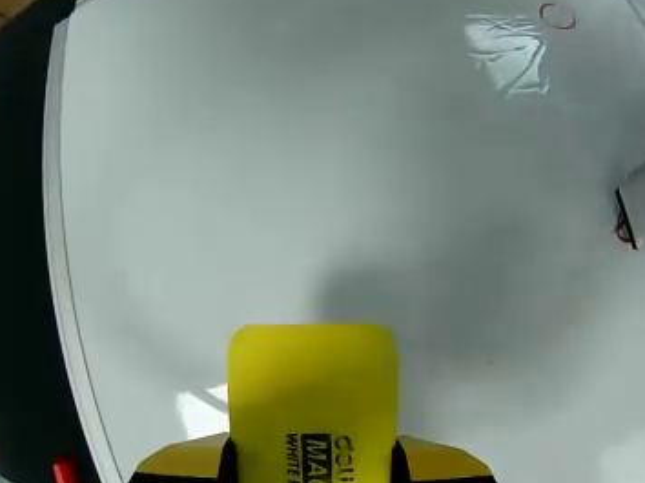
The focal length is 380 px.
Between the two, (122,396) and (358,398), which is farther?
(122,396)

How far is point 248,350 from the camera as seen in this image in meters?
0.10

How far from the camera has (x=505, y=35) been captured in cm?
21.0

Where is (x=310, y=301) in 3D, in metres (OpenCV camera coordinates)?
(-0.006, 0.029, 0.187)

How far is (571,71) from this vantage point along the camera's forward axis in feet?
0.67

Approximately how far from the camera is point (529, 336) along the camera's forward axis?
17.6cm

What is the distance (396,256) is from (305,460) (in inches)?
4.64

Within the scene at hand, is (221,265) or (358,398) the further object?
(221,265)

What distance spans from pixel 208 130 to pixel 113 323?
12.3 centimetres

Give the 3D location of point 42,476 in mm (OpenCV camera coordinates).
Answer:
(-199, 161, 179)

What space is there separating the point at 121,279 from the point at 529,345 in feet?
0.74

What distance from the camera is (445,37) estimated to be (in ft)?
0.69

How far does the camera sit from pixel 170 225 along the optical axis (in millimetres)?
199

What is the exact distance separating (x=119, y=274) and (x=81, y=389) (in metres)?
0.08

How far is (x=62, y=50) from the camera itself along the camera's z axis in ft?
0.78

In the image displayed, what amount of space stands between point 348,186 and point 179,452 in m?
0.15

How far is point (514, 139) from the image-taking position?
19.6cm

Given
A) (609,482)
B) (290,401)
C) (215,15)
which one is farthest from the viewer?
(215,15)

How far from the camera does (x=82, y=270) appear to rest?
0.650 ft

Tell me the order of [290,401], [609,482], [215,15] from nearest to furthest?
[290,401] → [609,482] → [215,15]

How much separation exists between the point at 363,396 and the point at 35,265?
23.1 cm

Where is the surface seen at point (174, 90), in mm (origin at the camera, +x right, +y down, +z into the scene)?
(-92, -97, 216)
